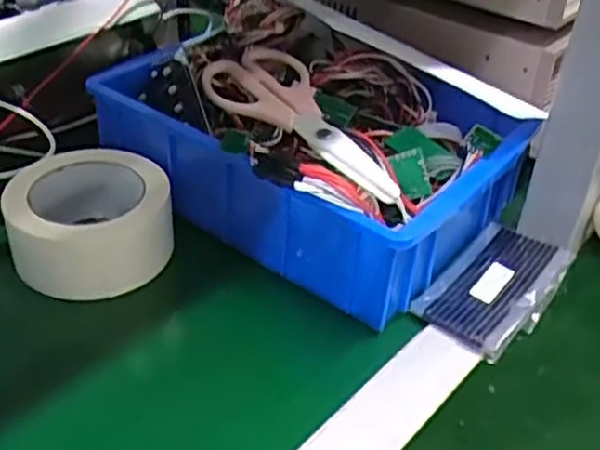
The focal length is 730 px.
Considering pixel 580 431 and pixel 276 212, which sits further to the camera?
pixel 276 212

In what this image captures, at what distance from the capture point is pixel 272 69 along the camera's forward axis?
56.2cm

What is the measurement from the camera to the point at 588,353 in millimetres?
461

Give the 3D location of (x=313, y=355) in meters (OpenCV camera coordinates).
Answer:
(0.009, 0.085, 0.477)

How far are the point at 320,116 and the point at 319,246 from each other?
9.2cm

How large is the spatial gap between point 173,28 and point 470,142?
395 mm

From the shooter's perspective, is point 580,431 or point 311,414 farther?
point 311,414

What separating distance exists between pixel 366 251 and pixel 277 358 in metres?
0.095

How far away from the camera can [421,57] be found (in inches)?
23.08

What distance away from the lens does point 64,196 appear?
21.49 inches

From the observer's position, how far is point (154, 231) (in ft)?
1.610

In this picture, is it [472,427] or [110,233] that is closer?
[472,427]

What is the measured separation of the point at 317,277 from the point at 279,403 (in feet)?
0.280

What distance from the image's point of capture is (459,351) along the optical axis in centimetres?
45.9

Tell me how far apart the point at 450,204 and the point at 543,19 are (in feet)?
0.683

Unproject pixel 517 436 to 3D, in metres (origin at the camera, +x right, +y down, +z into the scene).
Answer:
(0.121, 0.117, 0.412)

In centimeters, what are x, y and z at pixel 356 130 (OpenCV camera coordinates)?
(3.9, -6.5, 50.5)

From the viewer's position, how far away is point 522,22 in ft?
1.887

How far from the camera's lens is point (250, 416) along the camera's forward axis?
1.572 ft

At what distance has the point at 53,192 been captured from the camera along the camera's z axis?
21.47 inches
